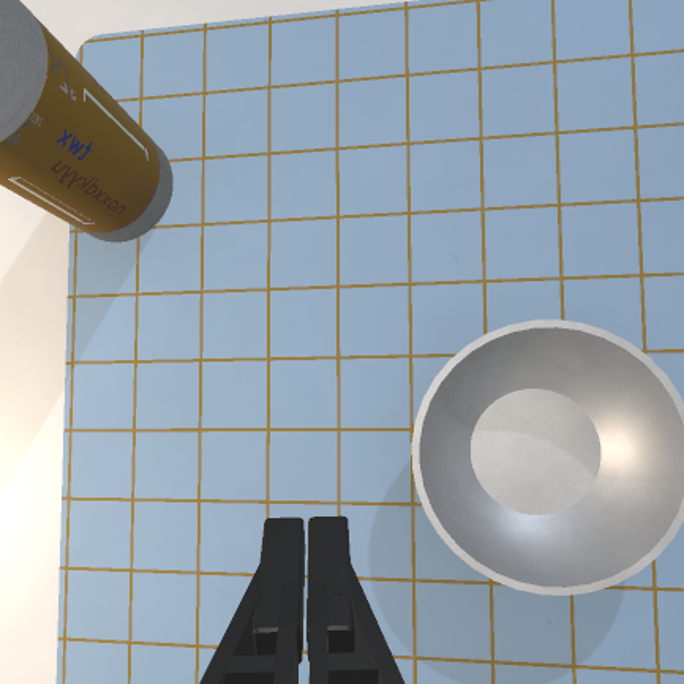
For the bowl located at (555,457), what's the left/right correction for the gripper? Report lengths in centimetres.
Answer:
right 10.2 cm
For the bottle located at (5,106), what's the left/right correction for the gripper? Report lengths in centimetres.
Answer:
left 9.4 cm
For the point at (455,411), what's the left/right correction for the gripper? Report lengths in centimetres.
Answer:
right 6.0 cm
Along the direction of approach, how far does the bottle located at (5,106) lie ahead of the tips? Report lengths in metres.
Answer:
about 0.114 m
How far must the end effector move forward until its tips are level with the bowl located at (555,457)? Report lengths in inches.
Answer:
about 4.3 in
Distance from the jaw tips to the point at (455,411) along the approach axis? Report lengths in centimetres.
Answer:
about 12.0 cm
